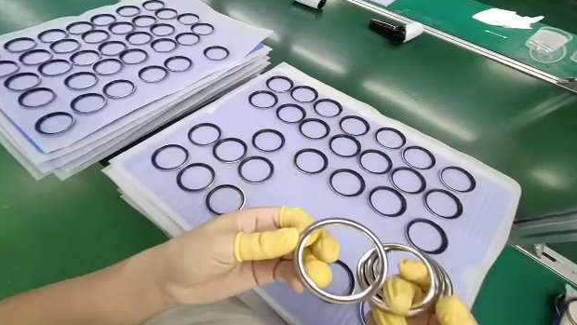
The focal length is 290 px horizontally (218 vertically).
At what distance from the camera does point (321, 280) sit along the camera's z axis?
0.668 feet

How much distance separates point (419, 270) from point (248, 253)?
11.8 cm

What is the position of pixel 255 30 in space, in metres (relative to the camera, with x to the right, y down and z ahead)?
(-0.079, -0.409, 0.613)

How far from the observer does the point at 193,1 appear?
0.651 meters

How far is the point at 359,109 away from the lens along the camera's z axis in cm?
54.9

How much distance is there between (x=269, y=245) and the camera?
21.0 centimetres

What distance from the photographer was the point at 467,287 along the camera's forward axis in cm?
45.4

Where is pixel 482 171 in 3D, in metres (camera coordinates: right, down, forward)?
(0.320, 0.013, 0.523)

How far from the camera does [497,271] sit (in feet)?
2.015

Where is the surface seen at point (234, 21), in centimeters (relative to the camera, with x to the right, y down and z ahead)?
(-13.5, -45.4, 62.7)

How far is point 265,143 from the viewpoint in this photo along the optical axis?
49.7 cm

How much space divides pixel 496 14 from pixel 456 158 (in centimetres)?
102.9

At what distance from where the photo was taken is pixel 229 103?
1.731 feet

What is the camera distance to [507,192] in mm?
515
